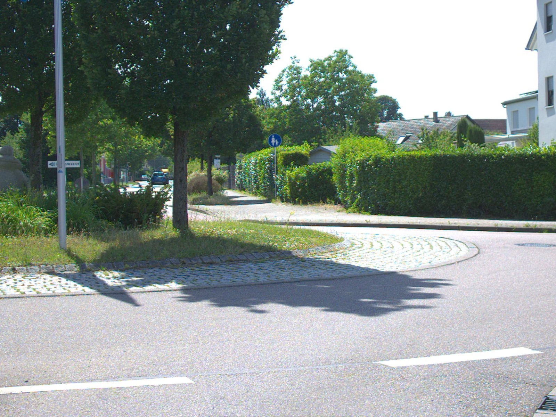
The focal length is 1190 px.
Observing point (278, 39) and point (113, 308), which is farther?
point (278, 39)

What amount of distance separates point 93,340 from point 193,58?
8.17 metres

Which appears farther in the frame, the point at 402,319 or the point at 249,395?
the point at 402,319

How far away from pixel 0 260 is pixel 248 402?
8996mm

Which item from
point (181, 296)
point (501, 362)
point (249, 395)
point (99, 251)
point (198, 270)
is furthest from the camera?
point (99, 251)

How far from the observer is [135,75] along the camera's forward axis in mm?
18978

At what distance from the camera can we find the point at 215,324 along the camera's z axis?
11544mm

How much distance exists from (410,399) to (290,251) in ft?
33.1

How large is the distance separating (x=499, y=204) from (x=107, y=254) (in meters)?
20.6

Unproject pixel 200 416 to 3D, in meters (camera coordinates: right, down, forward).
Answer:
(-0.49, 1.30, 7.49)

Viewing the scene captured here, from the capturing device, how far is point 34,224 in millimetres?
18777

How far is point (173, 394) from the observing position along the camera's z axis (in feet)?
27.1

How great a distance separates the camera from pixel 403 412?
7755 mm

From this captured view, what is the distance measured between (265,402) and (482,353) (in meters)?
2.73

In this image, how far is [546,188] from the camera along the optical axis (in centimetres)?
3449

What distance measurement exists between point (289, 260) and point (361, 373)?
8.40 meters

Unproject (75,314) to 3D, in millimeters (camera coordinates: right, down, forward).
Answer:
(-2073, 1079, 12222)

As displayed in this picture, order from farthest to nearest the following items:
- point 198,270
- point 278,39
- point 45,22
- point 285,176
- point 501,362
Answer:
point 285,176, point 45,22, point 278,39, point 198,270, point 501,362

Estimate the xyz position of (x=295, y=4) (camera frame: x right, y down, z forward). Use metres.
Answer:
(0.27, -3.21, 18.85)

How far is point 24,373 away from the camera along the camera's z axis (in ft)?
29.7

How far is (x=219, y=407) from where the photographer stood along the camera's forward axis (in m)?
7.86

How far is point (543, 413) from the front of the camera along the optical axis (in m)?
7.95

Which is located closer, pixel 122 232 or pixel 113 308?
pixel 113 308
